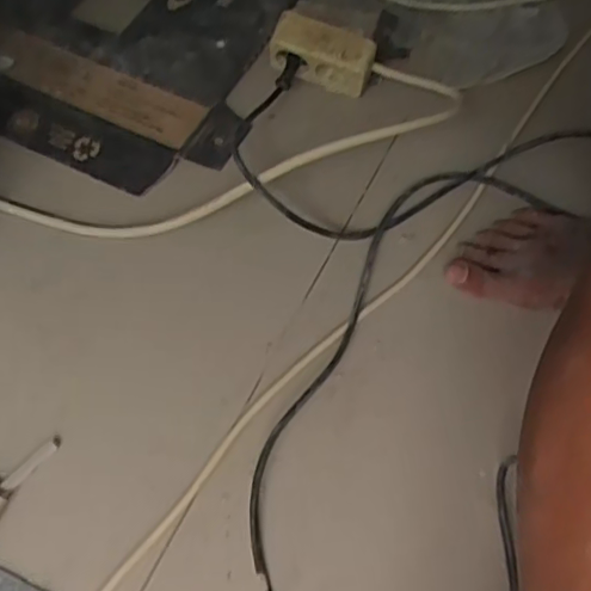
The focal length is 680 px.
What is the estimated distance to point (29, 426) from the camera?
1.787ft

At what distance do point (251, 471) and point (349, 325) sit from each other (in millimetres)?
147

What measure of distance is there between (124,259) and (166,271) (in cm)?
3.9

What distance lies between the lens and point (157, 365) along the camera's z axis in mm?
574

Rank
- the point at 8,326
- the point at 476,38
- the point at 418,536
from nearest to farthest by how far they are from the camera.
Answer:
the point at 418,536
the point at 8,326
the point at 476,38

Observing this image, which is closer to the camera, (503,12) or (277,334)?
(277,334)

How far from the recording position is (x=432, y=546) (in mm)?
522

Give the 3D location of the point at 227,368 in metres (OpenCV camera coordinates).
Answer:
(-0.058, 0.062, 0.585)

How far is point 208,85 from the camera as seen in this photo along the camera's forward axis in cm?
70.9

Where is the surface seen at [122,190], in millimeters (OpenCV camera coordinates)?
(-165, -100, 652)

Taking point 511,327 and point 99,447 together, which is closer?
point 99,447

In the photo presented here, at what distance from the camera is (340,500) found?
536 millimetres

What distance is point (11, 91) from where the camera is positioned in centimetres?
69.3

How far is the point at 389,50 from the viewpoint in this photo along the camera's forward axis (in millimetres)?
781

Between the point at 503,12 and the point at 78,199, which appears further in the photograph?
the point at 503,12

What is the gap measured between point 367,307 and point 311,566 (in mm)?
219

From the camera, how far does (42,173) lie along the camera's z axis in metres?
0.65

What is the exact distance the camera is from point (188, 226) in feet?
2.03

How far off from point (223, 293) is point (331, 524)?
218 millimetres

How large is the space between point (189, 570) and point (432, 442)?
0.699 feet

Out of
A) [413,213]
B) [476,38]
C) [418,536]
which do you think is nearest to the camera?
[418,536]

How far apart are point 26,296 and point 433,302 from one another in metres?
0.36

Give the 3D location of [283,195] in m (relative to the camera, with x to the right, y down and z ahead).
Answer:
(-0.012, -0.102, 0.695)
